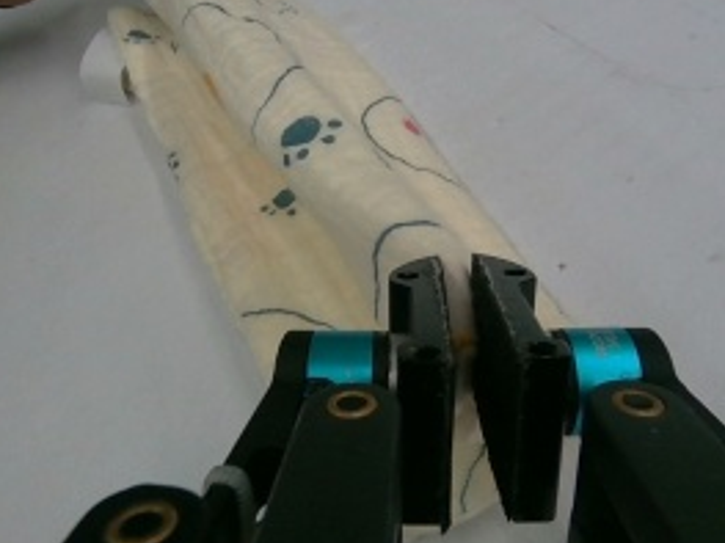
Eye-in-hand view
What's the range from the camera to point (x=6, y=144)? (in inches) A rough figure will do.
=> 12 in
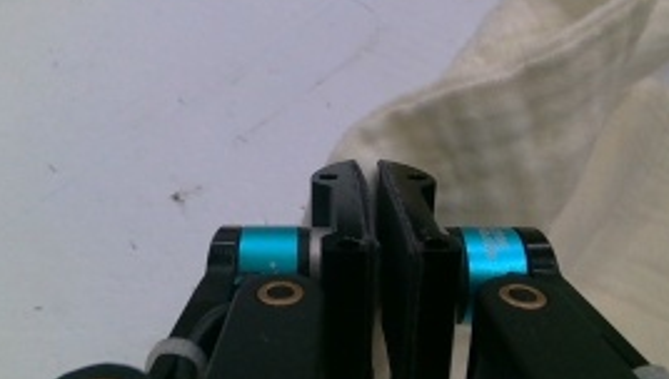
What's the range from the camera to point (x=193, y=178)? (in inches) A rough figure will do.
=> 9 in
